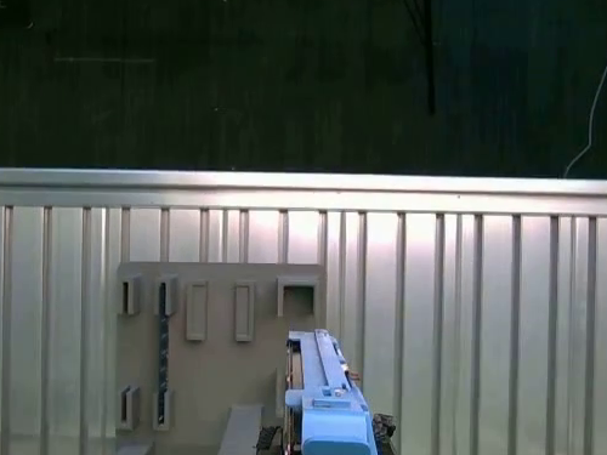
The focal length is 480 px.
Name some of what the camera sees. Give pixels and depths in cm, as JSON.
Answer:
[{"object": "grey fixture plate", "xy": [211, 351], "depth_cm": 46.7}, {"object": "disk", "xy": [325, 417], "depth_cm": 13.3}]

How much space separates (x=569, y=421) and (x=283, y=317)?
317 millimetres

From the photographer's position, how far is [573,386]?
492 millimetres

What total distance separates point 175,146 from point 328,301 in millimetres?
936

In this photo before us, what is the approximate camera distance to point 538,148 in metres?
1.35

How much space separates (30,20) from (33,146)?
13.38 inches

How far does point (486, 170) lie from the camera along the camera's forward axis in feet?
4.39

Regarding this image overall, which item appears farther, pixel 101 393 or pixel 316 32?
pixel 316 32

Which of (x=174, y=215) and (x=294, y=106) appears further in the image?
(x=294, y=106)

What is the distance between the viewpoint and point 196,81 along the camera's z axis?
4.275 feet

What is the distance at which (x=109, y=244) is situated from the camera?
18.76 inches

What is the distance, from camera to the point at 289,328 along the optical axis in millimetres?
471

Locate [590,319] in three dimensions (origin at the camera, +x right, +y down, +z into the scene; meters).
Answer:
(0.297, 0.096, 0.496)

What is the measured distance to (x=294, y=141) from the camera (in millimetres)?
1309

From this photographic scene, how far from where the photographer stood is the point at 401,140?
132.4 cm

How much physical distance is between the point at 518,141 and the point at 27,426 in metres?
1.32

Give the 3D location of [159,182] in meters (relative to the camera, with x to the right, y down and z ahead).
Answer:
(-0.144, -0.045, 0.479)
